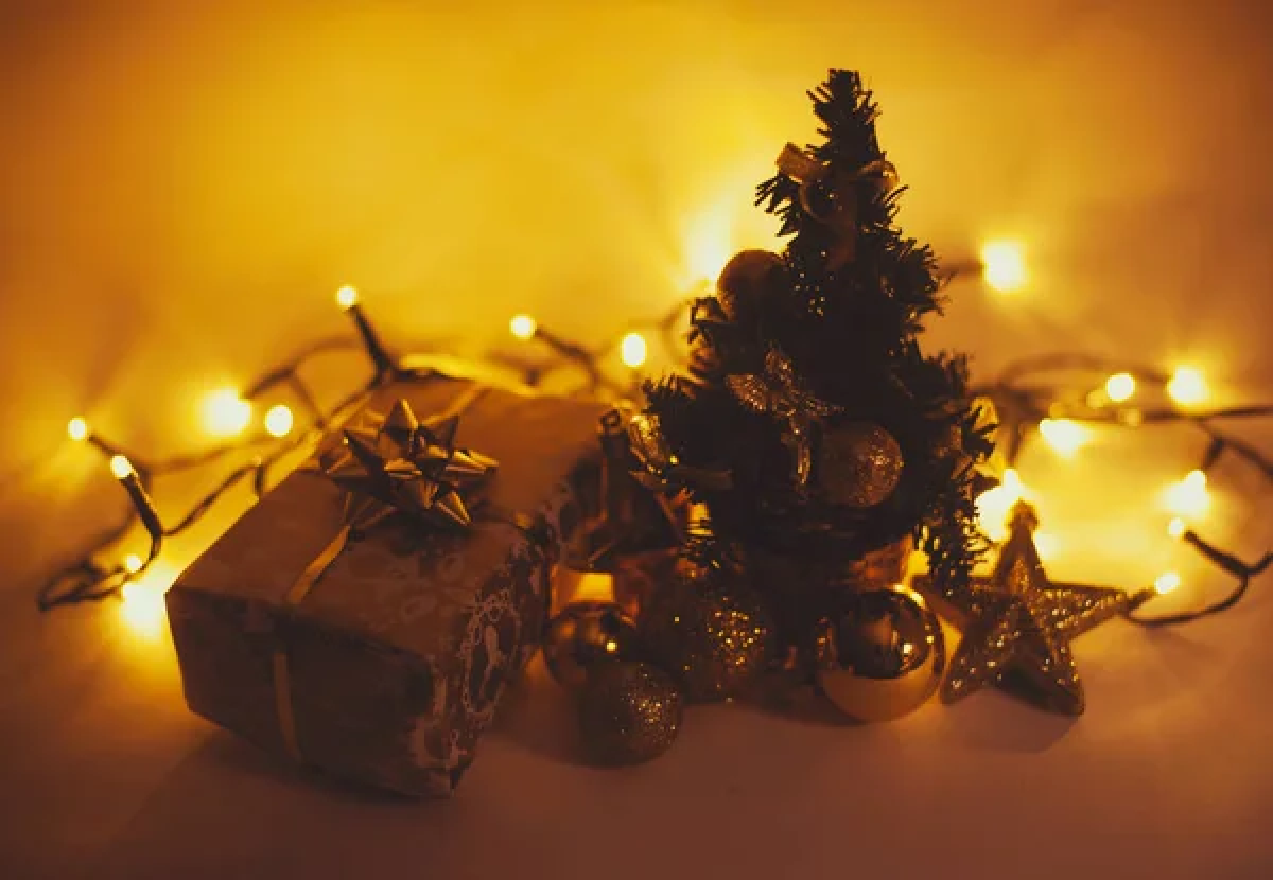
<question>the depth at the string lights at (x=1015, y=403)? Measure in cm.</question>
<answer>approx. 85.1 centimeters</answer>
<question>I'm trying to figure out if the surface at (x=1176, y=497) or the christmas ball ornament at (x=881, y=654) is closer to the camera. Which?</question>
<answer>the christmas ball ornament at (x=881, y=654)</answer>
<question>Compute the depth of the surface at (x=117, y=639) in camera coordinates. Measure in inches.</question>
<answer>approx. 29.6 inches</answer>
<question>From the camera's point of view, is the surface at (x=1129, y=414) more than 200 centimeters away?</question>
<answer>no</answer>
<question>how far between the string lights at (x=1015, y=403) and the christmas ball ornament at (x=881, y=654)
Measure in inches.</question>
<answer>approx. 8.6 inches</answer>
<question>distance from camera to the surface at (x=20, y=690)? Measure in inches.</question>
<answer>approx. 28.6 inches</answer>
